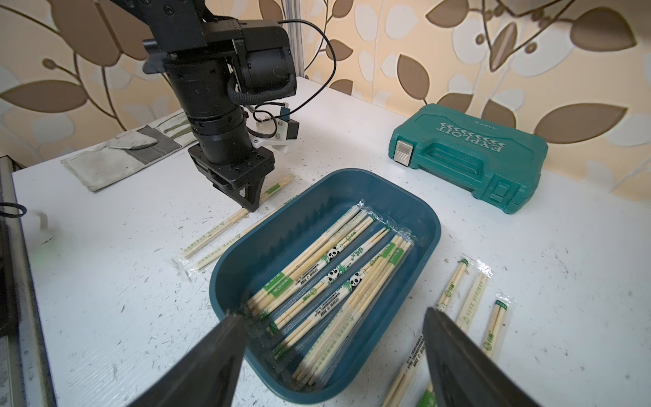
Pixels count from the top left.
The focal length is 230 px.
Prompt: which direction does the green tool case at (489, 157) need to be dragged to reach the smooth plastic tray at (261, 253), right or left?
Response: left

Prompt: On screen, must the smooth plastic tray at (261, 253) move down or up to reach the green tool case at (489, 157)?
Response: up

